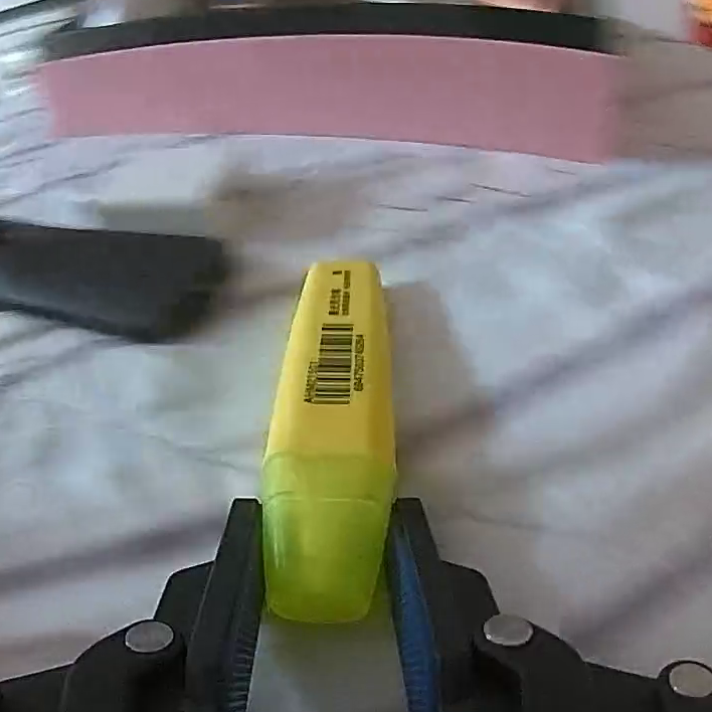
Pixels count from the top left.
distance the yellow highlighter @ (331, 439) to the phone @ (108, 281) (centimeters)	9.8
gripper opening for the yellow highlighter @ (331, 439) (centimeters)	2.3
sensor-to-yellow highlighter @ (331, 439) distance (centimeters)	11.0
